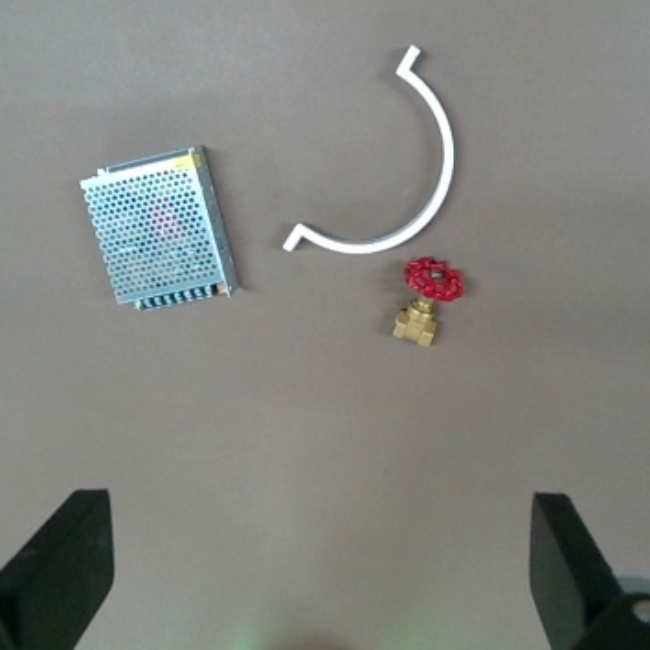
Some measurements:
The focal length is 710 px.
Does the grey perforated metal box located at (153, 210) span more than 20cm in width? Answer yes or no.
no
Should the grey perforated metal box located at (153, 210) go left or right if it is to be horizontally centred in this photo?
right
